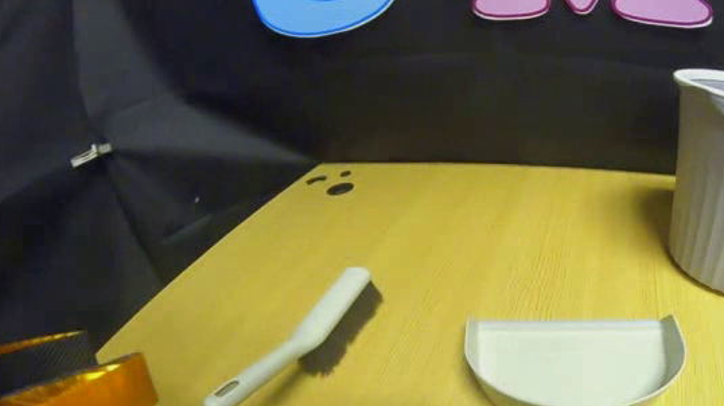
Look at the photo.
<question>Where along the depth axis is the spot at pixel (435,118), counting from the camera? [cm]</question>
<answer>73.3 centimetres.</answer>
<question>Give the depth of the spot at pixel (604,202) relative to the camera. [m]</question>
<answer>It's 0.557 metres away.</answer>
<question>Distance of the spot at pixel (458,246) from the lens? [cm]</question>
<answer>It's about 52.2 centimetres away.</answer>
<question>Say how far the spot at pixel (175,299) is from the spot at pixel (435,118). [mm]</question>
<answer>~525 millimetres</answer>
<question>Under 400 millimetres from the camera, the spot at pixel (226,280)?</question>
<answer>No</answer>
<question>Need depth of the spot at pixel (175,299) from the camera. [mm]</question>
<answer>It's about 552 millimetres away.</answer>
